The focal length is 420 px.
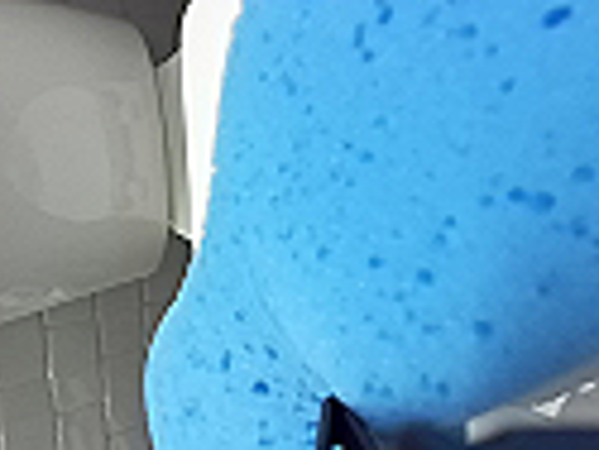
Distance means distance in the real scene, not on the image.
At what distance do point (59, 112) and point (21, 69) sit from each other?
5.5 centimetres

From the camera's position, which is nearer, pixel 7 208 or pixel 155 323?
pixel 7 208

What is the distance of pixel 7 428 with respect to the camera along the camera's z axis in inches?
24.63

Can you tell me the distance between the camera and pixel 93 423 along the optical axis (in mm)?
716

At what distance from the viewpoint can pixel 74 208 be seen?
0.472 metres

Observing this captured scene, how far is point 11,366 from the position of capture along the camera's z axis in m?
0.614

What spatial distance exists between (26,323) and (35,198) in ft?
0.911

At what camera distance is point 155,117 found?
509mm

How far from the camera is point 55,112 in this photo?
0.450m

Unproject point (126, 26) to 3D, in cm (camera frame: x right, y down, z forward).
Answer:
(-21.8, -25.1, 51.8)

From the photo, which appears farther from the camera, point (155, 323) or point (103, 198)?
point (155, 323)

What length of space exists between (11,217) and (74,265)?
3.49 inches

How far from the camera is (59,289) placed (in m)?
0.494

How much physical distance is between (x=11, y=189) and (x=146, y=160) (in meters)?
0.146

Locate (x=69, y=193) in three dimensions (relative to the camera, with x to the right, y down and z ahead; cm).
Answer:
(-26.3, -3.6, 46.6)

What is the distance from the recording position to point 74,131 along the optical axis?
46.2 cm

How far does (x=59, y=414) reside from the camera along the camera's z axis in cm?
67.5

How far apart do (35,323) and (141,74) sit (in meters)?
0.418

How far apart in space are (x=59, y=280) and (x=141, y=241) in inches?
4.09

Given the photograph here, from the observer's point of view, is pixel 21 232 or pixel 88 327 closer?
pixel 21 232

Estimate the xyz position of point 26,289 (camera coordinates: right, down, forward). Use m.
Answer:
(-0.315, 0.075, 0.466)
